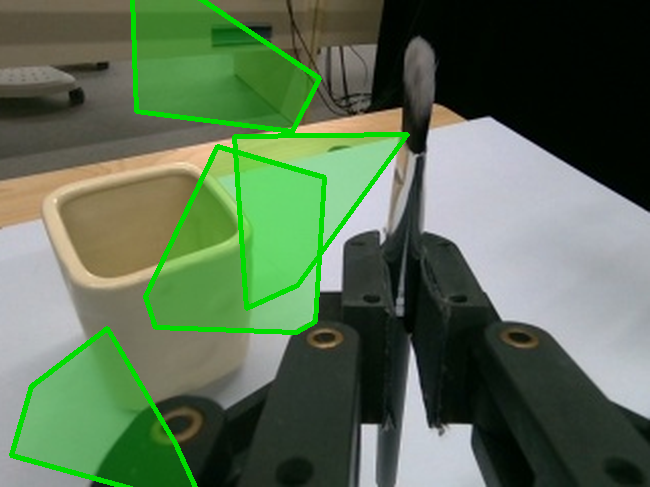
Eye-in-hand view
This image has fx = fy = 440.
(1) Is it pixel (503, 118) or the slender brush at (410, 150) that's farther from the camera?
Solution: pixel (503, 118)
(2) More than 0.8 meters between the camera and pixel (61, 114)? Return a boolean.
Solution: true
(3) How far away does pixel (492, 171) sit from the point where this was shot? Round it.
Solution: about 0.52 meters
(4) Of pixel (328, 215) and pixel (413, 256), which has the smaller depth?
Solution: pixel (413, 256)
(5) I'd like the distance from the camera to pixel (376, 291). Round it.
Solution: about 0.08 meters
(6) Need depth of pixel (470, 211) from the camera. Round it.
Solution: about 0.45 meters
